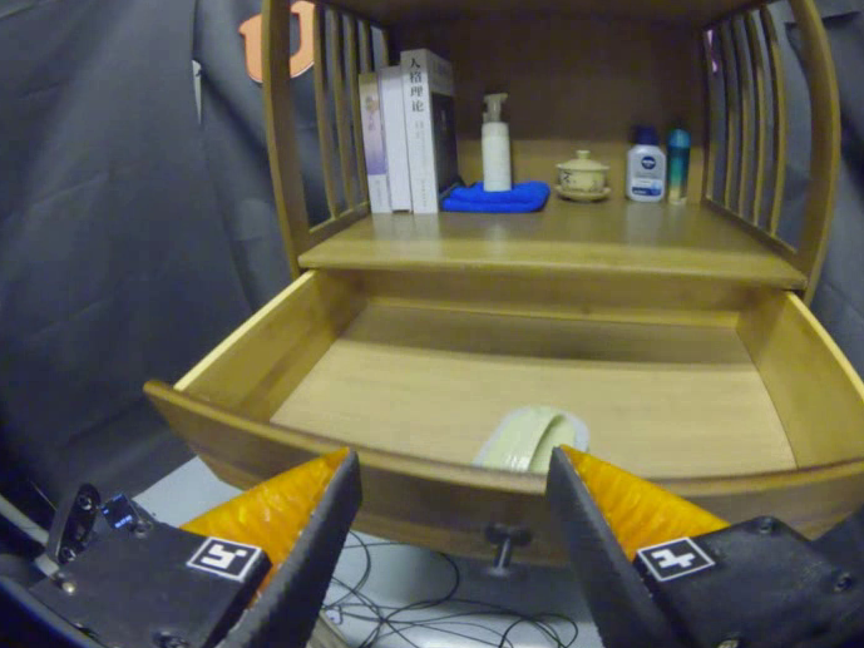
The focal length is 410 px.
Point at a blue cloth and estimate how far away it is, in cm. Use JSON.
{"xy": [526, 198], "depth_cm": 54.5}
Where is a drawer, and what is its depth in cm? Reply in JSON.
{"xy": [385, 361], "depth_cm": 43.5}
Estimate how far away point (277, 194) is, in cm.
38.9
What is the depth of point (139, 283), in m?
0.818
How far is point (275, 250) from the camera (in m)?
1.115
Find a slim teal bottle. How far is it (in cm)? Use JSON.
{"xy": [676, 135], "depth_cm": 52.9}
